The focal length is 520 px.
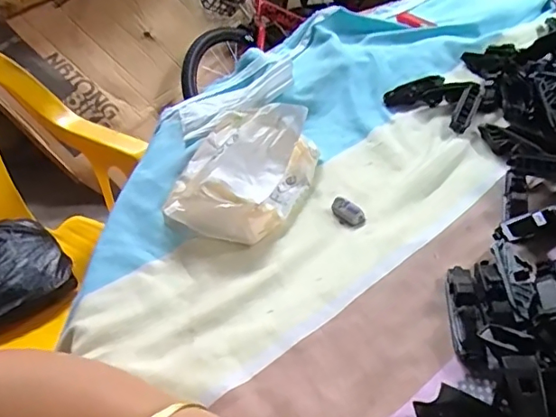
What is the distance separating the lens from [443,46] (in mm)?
671

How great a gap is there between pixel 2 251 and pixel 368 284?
0.870 meters

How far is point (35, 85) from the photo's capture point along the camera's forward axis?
110.4cm

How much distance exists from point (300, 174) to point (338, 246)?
0.303 ft

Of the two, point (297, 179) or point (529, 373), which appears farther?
point (297, 179)

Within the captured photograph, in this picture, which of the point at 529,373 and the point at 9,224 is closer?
the point at 529,373

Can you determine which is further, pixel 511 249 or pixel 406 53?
pixel 406 53

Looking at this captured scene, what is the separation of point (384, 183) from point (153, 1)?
2207mm

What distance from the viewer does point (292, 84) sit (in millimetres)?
595

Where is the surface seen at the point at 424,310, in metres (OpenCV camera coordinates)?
(0.101, 0.071, 0.362)

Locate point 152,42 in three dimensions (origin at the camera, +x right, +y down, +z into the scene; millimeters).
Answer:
(-502, -665, 2105)

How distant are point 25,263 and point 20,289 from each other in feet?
0.195

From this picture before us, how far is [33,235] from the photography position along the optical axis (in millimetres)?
1096

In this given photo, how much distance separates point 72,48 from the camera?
2293mm

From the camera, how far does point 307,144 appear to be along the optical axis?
495mm

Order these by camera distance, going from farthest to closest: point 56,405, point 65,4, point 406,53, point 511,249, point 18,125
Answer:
point 65,4 > point 18,125 > point 406,53 > point 511,249 > point 56,405

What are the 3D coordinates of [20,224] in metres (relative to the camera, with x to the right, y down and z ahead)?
(-0.545, 0.033, 1.110)

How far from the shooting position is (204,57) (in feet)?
6.569

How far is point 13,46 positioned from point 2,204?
1.222 m

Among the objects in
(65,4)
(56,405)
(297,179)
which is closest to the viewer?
(56,405)

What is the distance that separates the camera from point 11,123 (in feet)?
6.223

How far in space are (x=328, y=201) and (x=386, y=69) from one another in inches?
9.83

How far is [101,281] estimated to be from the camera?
0.422 metres
